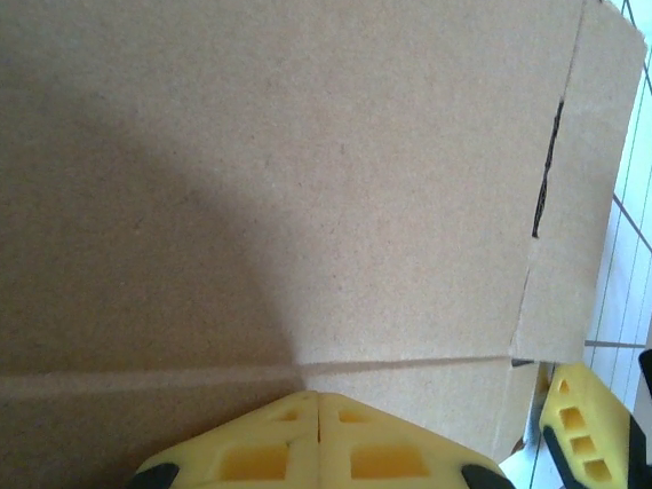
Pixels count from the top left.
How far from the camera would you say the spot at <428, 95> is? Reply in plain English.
The spot at <428, 95> has a depth from the camera of 121 millimetres.
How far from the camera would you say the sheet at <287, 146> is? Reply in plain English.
The sheet at <287, 146> has a depth from the camera of 86 millimetres.
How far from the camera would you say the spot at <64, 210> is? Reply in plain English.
The spot at <64, 210> has a depth from the camera of 58 millimetres.
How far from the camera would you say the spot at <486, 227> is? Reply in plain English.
The spot at <486, 227> has a depth from the camera of 156 millimetres.
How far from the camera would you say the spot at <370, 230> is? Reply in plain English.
The spot at <370, 230> has a depth from the camera of 109 millimetres.
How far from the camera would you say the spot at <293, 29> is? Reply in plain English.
The spot at <293, 29> has a depth from the camera of 84 millimetres.
